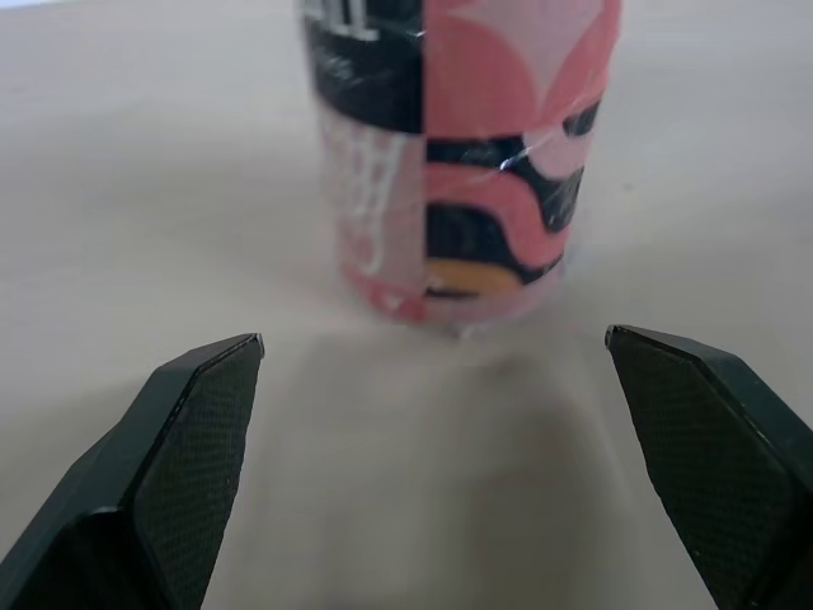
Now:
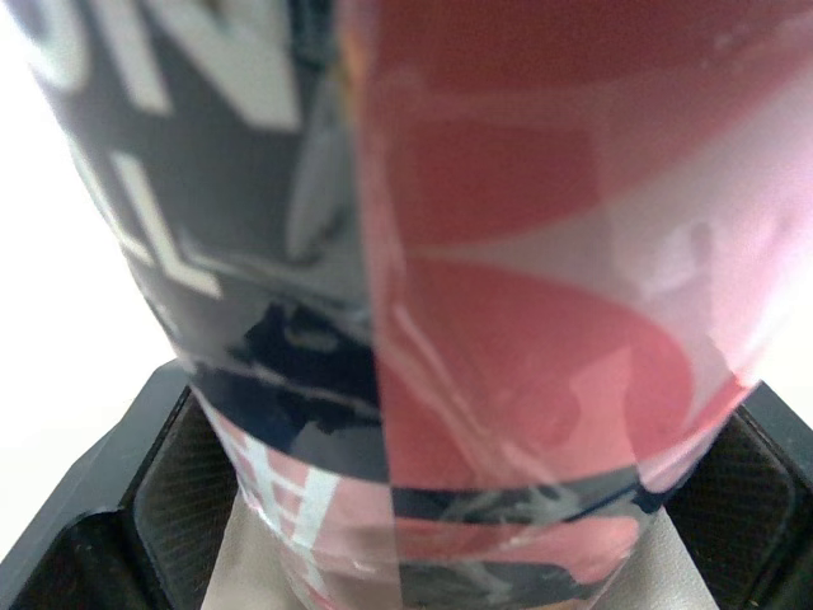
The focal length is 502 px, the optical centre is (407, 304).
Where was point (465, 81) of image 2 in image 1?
out of view
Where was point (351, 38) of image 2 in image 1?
out of view
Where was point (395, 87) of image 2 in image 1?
out of view
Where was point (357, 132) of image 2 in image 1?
out of view
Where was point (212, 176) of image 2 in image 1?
out of view
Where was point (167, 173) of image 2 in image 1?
out of view
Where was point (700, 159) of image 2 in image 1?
out of view
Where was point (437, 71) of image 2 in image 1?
out of view
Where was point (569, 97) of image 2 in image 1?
out of view
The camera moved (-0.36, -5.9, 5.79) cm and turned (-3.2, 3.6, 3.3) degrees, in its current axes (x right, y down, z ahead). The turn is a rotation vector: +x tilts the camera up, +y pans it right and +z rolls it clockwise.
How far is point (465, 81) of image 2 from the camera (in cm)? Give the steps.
Match in image 1: out of view, so can't triangulate
Depth ≈ 3.4 cm
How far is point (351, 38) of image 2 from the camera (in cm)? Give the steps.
Match in image 1: out of view, so can't triangulate
Depth ≈ 3.3 cm
